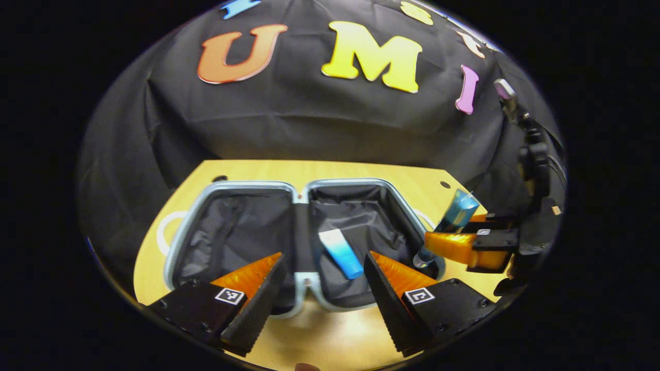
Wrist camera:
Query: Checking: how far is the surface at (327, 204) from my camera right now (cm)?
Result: 38.9 cm
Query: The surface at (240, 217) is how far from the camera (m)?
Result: 0.277 m
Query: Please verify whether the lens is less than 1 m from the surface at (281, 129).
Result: Yes
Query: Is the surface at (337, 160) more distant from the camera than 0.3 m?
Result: Yes
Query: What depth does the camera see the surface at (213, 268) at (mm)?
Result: 182 mm
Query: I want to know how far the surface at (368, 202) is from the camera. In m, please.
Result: 0.416 m
